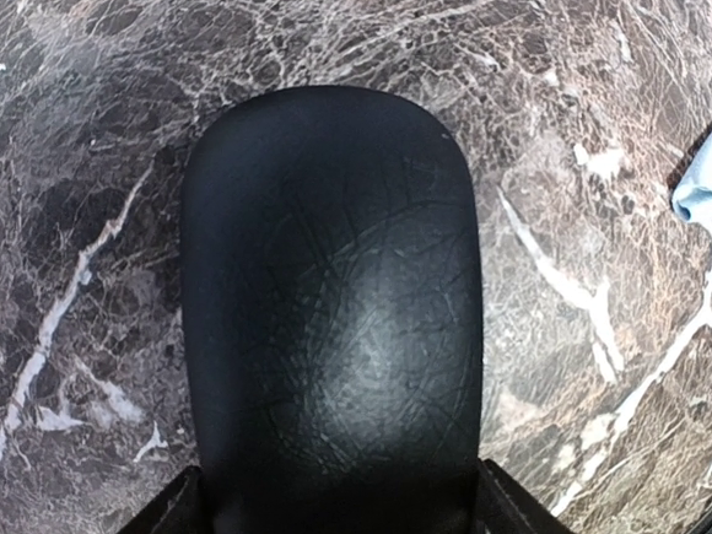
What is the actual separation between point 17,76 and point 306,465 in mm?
146

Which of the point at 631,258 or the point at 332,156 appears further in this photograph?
the point at 631,258

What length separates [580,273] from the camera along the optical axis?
113 mm

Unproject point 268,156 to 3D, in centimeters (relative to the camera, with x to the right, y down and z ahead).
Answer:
(-1.6, -2.0, 7.2)

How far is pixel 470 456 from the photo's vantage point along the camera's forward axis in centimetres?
8.0

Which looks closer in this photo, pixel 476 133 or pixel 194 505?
pixel 194 505

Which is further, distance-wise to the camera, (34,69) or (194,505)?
(34,69)

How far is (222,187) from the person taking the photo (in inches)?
2.84

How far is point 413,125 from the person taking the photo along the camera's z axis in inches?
3.09

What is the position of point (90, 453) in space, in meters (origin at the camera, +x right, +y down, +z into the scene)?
(-0.084, 0.060, 0.107)

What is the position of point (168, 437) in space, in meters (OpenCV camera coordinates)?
(-0.054, 0.050, 0.108)

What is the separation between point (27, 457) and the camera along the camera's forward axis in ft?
0.347

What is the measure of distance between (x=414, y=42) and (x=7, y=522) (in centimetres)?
22.8

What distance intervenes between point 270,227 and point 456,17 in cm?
8.7

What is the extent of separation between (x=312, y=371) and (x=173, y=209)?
0.208 feet

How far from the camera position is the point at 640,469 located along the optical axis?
12.0 cm

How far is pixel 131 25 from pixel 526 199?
0.128 m

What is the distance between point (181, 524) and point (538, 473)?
0.352 feet

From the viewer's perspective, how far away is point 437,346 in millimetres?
76

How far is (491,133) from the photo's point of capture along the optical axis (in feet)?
0.359

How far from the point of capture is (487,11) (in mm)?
107
